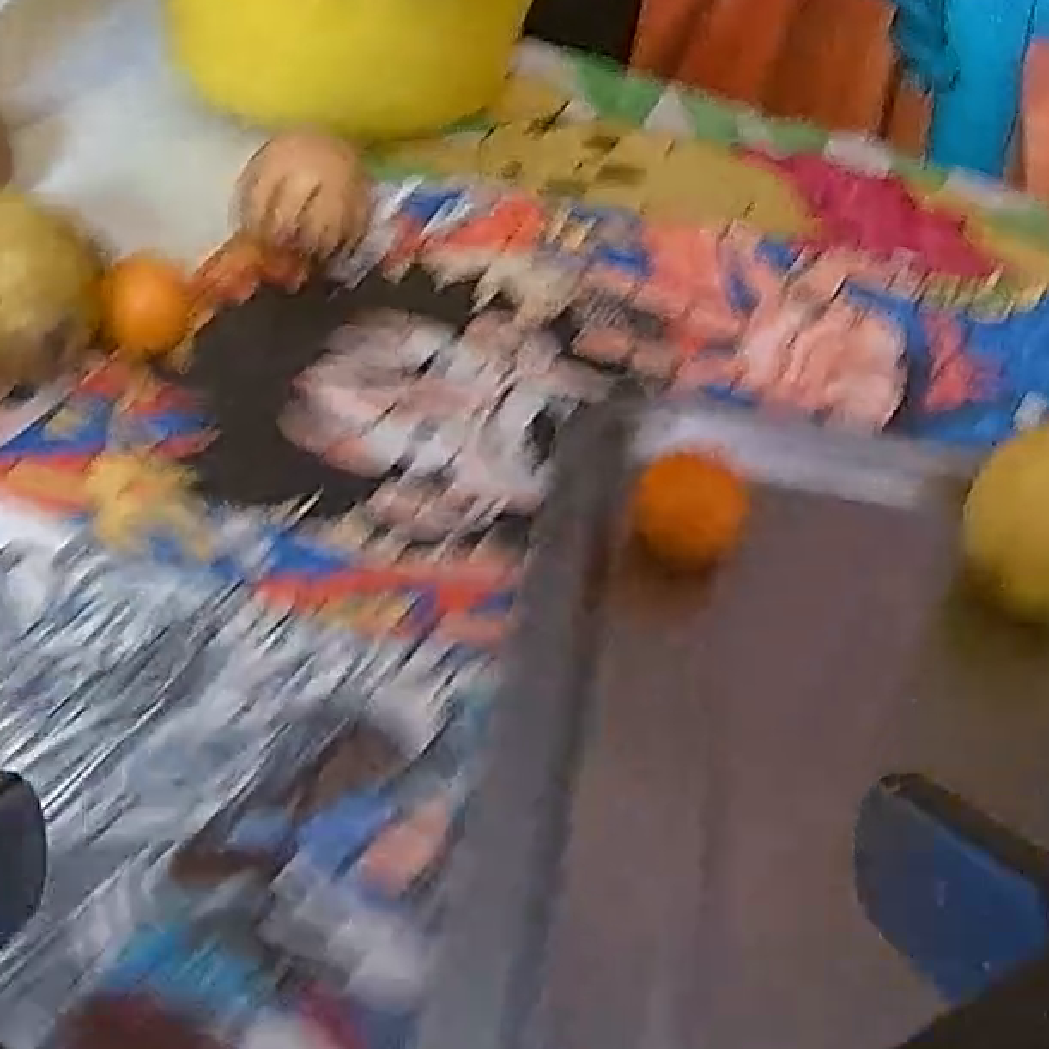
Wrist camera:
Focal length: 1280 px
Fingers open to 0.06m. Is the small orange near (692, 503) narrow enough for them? Yes.
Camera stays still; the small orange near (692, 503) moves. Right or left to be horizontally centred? Left.
